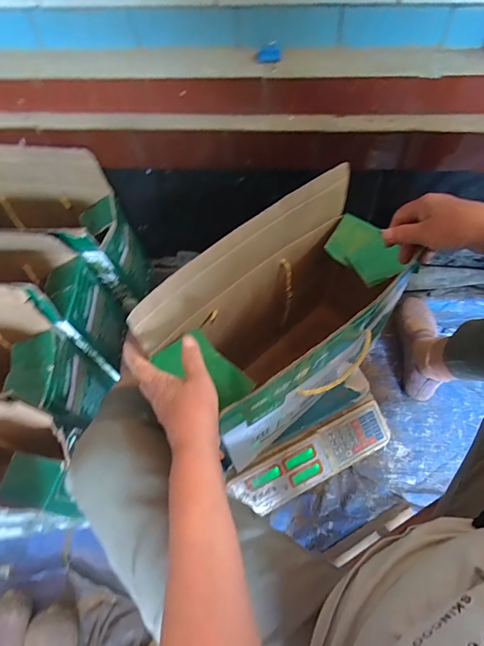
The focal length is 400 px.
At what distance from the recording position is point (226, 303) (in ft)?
1.92

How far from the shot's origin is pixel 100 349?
0.76 meters

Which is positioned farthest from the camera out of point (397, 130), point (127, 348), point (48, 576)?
point (48, 576)

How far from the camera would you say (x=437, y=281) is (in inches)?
35.62

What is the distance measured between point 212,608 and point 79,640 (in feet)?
1.86

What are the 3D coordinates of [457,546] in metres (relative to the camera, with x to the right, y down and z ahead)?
(0.175, 0.182, 0.299)

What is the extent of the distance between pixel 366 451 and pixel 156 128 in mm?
661

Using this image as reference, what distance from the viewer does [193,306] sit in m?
0.50

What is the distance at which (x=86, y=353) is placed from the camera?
0.74 metres

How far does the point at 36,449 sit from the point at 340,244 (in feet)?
1.88

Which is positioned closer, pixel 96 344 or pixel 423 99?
pixel 423 99

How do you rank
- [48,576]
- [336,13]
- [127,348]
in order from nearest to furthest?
1. [127,348]
2. [336,13]
3. [48,576]

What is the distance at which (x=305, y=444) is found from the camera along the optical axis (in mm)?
709

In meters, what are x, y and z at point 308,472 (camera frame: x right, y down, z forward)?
(0.124, 0.277, 0.711)

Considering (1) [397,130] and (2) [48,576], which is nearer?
(1) [397,130]

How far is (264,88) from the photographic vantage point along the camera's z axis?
23.58 inches

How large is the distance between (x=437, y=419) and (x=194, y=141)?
2.232 ft

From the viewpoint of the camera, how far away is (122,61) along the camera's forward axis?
2.060 ft

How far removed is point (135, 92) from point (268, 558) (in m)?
0.64

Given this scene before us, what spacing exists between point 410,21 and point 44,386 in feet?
2.39

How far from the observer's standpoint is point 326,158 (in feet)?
2.25

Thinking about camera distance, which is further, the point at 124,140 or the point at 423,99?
the point at 124,140

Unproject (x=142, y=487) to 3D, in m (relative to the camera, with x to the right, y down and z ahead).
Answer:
(-0.092, 0.155, 0.369)
